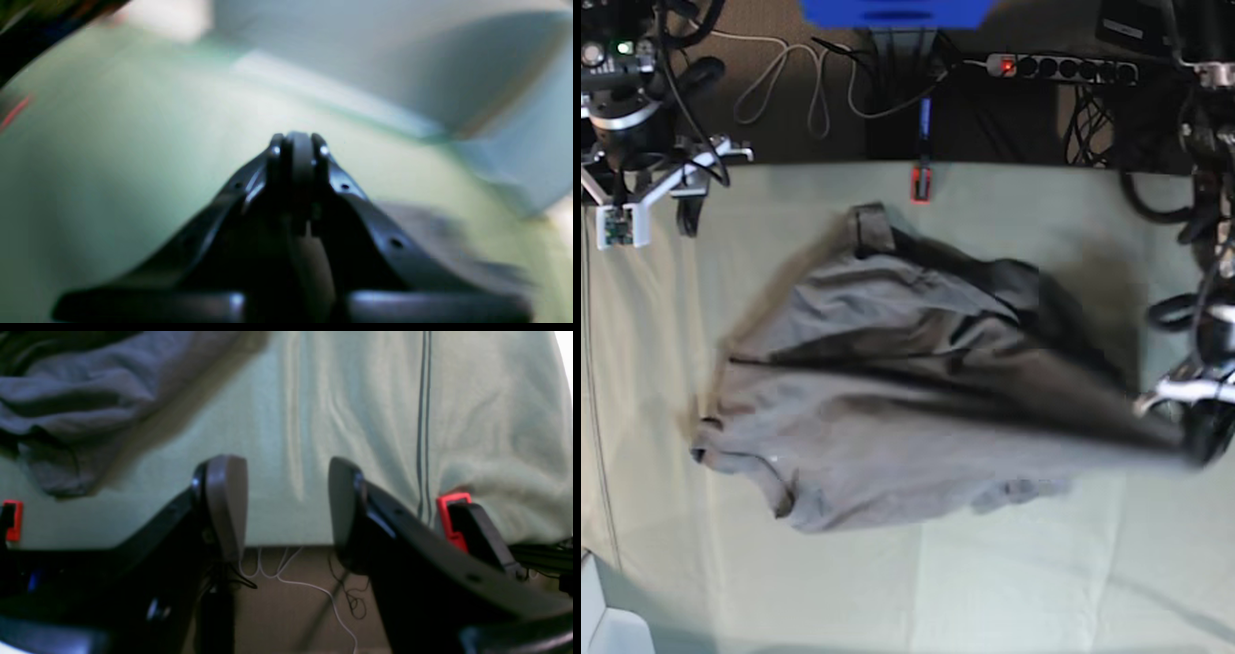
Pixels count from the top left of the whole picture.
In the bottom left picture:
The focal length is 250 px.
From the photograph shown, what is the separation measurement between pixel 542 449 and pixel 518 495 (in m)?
0.057

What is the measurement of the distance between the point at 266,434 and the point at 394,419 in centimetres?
12.2

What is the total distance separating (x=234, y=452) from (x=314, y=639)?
3.009 ft

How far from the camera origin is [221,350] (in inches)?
8.77

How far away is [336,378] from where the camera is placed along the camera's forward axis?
0.232m

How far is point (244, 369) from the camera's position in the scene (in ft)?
0.737

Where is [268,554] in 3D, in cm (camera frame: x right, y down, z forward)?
(-7.2, 23.0, 92.4)

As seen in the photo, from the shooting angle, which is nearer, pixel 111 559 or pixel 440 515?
pixel 111 559

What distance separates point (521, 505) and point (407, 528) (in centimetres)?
25.7

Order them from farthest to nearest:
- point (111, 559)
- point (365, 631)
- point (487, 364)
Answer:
point (365, 631) > point (487, 364) > point (111, 559)

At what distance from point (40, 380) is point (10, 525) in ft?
0.399

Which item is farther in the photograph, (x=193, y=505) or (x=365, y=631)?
(x=365, y=631)

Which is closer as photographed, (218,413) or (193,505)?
(193,505)

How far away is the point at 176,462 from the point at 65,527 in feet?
0.345

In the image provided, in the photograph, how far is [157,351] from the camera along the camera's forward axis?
0.699ft

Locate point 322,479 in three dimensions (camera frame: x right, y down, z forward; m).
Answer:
(0.031, -0.012, 0.222)

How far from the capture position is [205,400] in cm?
22.0

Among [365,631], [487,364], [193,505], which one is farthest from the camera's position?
[365,631]

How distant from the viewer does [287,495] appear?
0.718 ft

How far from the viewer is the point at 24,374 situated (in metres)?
0.198

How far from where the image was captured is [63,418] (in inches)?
7.53

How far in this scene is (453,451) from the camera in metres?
0.236

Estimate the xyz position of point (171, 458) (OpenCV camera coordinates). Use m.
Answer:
(-0.100, -0.031, 0.213)
